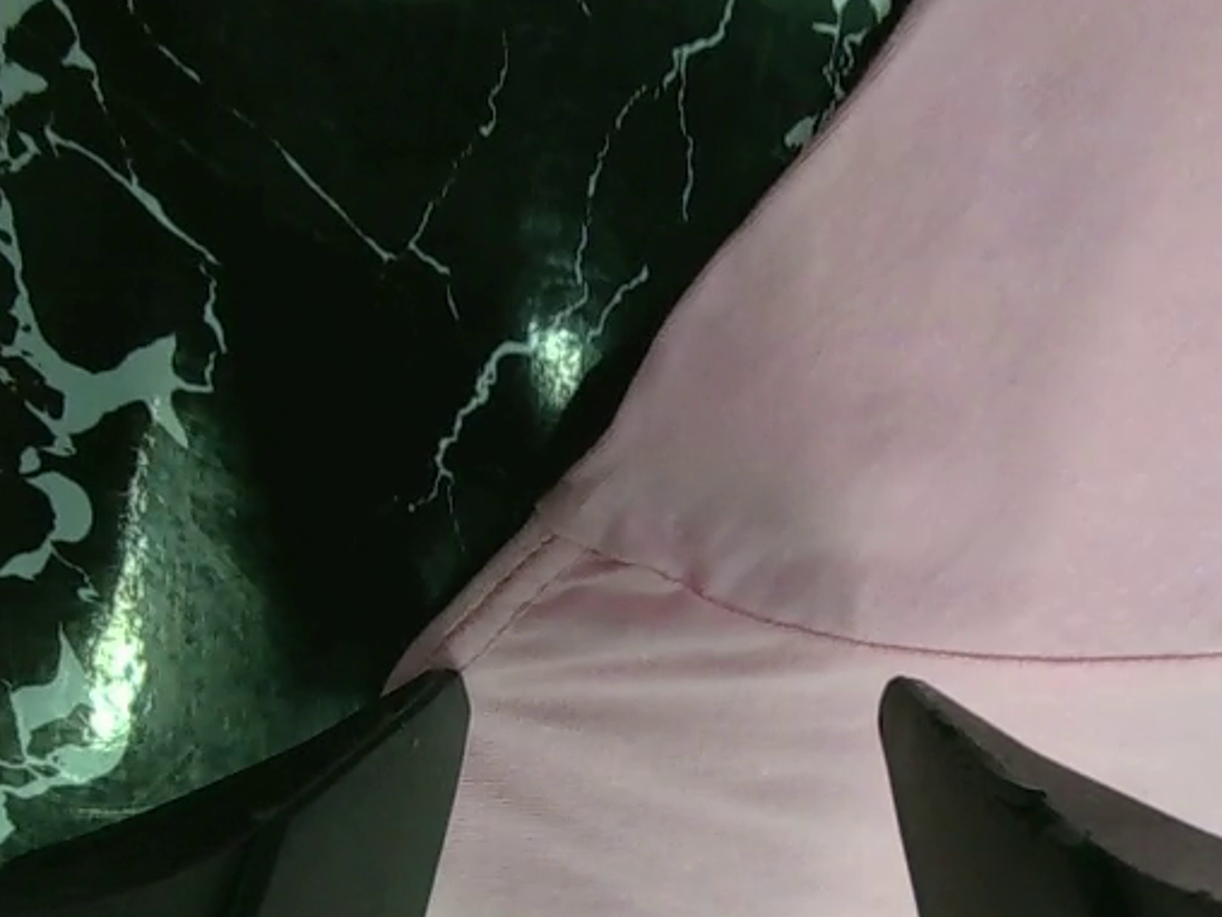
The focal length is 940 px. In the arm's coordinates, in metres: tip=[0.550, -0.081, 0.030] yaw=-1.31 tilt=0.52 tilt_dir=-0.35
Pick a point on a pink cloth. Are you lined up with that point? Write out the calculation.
Pink cloth: at (1042, 412)
Where the gripper would land: (645, 654)
Error right in the picture ≈ 0.070 m
Error up in the picture ≈ 0.037 m
Picture right, in the arm's axes = (cos(yaw), sin(yaw)) = (cos(-1.31), sin(-1.31)) = (0.258, -0.966)
Picture up, in the arm's axes = (-sin(yaw), cos(yaw)) = (0.966, 0.258)
Move = error right · picture right + error up · picture up = 0.070 · (0.258, -0.966) + 0.037 · (0.966, 0.258) = (0.054, -0.058) m
Target = tip + move = (0.550, -0.081) + (0.054, -0.058) = (0.604, -0.139) m
Length of the move = √(0.054² + (-0.058)²) = 0.079 m
Lined up (within 0.02 m)? 0.079 ≥ 0.02, so no
